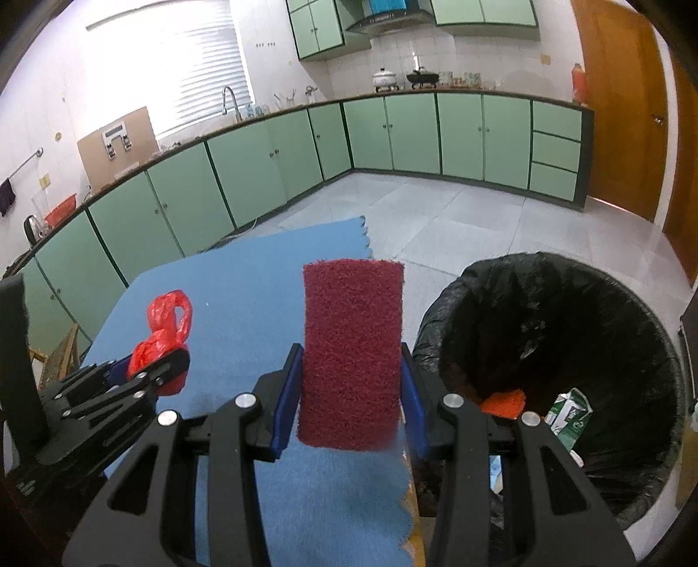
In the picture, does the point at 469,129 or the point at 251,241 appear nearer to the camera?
the point at 251,241

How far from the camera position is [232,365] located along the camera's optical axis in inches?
10.43

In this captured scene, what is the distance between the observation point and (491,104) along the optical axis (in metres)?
1.288

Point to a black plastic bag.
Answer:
[646,332]

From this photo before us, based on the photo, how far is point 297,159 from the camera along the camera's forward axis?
6.174 feet

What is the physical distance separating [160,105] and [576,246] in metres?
2.861

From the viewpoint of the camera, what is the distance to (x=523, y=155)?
137.3 centimetres

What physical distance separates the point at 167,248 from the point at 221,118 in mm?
1125

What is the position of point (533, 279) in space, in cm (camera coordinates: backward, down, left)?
(-27.2, -0.8, -22.3)

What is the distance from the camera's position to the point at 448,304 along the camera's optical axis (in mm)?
250

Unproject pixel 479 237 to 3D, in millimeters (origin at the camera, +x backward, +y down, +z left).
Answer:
(-1245, -248, -657)

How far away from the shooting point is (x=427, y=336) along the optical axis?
227 millimetres

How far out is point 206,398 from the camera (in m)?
0.234

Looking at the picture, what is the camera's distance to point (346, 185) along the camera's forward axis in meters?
2.154

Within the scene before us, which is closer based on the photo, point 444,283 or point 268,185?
point 444,283

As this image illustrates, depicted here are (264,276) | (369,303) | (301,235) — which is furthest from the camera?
(301,235)

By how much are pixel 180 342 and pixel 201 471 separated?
121mm

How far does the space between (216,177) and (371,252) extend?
153.6 centimetres
